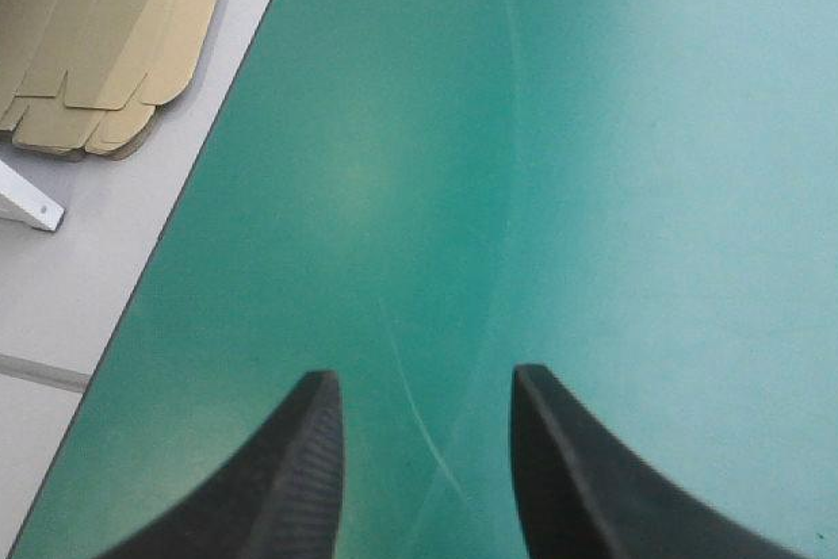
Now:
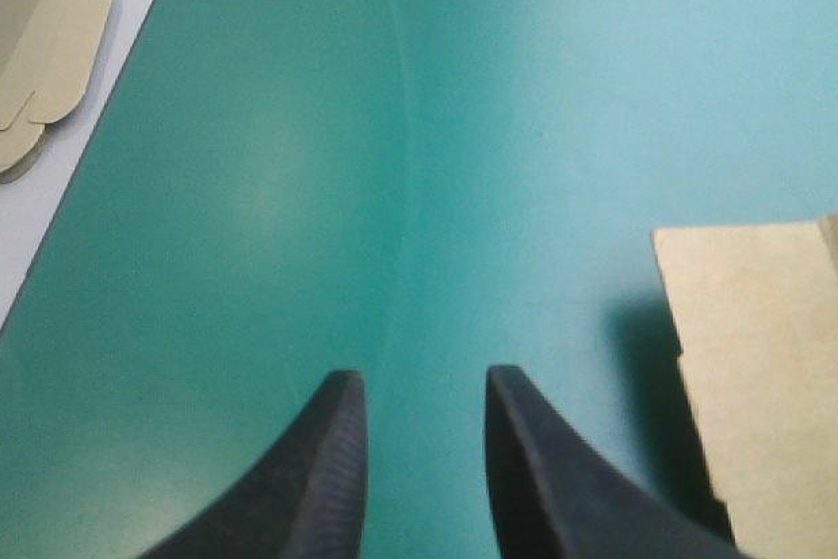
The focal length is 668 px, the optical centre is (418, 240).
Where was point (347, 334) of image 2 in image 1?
[449, 313]
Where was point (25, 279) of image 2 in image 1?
[151, 244]
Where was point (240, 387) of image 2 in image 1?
[345, 357]
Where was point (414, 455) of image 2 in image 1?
hidden
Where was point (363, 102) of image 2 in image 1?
[472, 89]
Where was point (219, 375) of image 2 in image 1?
[326, 344]
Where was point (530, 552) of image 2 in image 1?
on the gripper
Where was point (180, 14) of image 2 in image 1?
[300, 2]
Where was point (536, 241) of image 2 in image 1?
[645, 232]
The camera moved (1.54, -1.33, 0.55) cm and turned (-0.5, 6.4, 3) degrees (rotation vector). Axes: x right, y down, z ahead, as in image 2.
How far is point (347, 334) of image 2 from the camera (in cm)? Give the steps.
Match in image 1: (449, 313)
Lens distortion: small
Corrected for the turn = (449, 313) rotated by (0.5, -6.4, -3) degrees = (378, 307)
Disparity in x = 378 - 347 = 31 px
Pixels from centre = 378 - 418 = -40 px
Depth = (focal length * move right - pixels from centre * move ahead) / disparity = (668 * 1.54 - (-40) * 0.55) / 31 = (1028.72 - (-22)) / 31 = 1050.72 / 31 = 33.9 cm
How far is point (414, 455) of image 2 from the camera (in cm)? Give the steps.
Match in image 1: hidden, so can't triangulate
Depth by eye ≈ 31.2 cm
